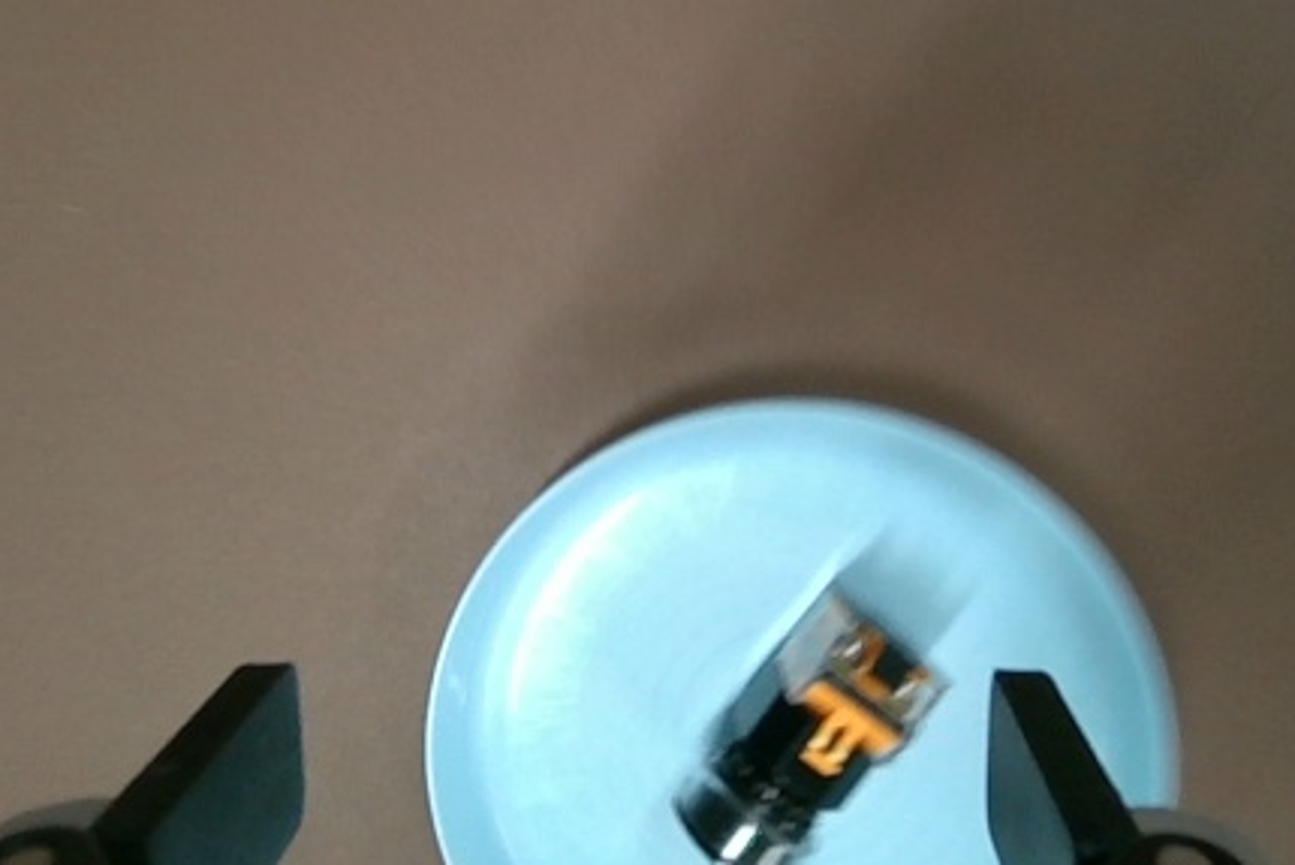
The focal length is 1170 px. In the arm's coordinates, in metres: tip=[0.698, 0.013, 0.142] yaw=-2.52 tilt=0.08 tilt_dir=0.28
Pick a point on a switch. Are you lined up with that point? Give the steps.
Switch: at (823, 742)
Where the gripper would land: (719, 509)
Error right in the image ≈ 0.026 m
Error up in the image ≈ -0.048 m
Image right, in the arm's axes = (cos(yaw), sin(yaw)) = (cos(-2.52), sin(-2.52)) = (-0.813, -0.582)
Image up, in the arm's axes = (-sin(yaw), cos(yaw)) = (0.582, -0.813)
Move = error right × image right + error up × image up = 0.026 × (-0.813, -0.582) + (-0.048) × (0.582, -0.813) = (-0.049, 0.024) m
Goal = tip + move = (0.698, 0.013) + (-0.049, 0.024) = (0.649, 0.037) m
Distance to move = √((-0.049)² + 0.024²) = 0.055 m
Lined up (within 0.02 m)? 0.055 ≥ 0.02, so no
